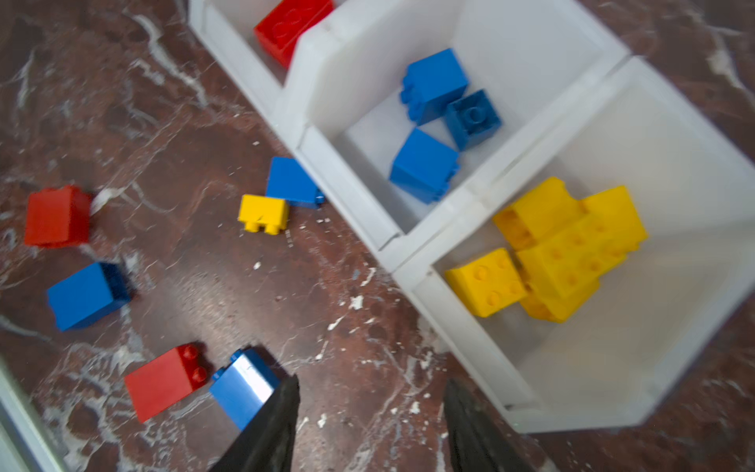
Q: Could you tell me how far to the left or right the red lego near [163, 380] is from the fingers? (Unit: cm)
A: left: 13.7cm
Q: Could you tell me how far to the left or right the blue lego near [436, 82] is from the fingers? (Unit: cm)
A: right: 5.5cm
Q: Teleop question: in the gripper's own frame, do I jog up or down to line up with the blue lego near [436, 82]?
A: up
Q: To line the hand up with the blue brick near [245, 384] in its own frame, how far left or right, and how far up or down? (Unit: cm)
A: left: 8.1cm and down: 7.8cm
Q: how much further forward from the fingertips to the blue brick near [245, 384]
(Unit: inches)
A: about 2.3in
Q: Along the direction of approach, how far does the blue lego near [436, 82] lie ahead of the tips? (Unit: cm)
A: about 16.5cm
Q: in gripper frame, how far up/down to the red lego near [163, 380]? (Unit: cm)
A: down: 7.6cm
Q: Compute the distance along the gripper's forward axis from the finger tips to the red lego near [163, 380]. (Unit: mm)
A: about 60mm
